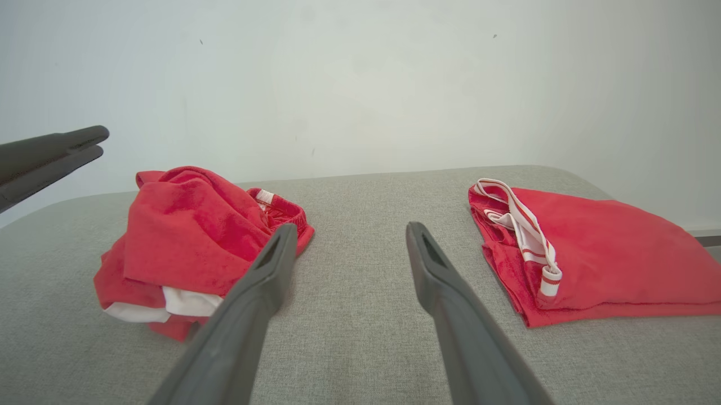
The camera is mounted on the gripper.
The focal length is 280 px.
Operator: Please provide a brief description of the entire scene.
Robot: Two red fabric items with white details rest on a grey surface in front of a pale wall, with a crumpled one on the left and a more neatly folded one on the right. Two dark gripper fingers extend upwards from the bottom of the view, and another pair of dark, finger-like parts enters from the left edge.
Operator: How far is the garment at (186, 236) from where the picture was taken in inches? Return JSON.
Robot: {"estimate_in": 7.5}
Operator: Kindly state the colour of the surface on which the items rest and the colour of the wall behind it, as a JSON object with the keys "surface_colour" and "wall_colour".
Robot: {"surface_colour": "grey", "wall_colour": "white"}
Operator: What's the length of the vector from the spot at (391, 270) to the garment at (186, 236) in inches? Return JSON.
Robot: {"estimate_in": 6.7}
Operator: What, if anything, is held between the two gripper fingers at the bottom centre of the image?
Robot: Nothing; the fingers are open.
